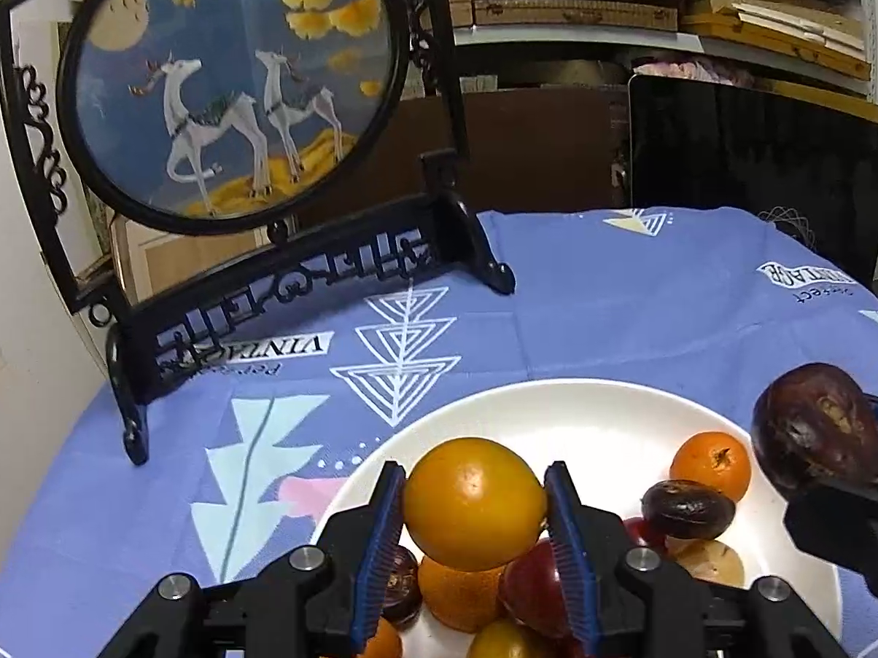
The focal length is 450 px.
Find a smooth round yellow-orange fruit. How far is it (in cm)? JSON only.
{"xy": [472, 501], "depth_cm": 10.2}
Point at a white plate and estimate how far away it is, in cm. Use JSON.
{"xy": [618, 436], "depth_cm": 25.5}
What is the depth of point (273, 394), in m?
0.34
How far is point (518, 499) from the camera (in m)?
0.10
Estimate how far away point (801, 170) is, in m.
0.91
